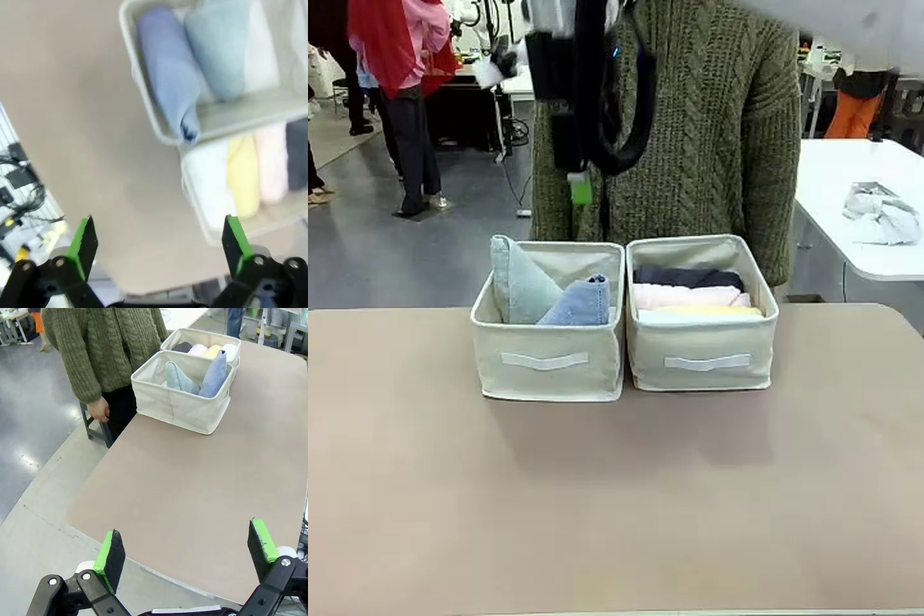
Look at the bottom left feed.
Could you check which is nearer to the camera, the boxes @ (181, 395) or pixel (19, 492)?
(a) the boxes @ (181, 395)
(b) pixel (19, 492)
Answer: (a)
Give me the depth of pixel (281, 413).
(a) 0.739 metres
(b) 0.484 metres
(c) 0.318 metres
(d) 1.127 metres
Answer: (a)
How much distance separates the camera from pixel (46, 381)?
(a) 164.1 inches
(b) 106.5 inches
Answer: (b)
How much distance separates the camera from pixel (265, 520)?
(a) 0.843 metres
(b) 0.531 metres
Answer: (b)
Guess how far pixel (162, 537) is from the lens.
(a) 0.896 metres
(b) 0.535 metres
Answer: (b)
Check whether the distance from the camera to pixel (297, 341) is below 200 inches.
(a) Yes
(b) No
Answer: (a)
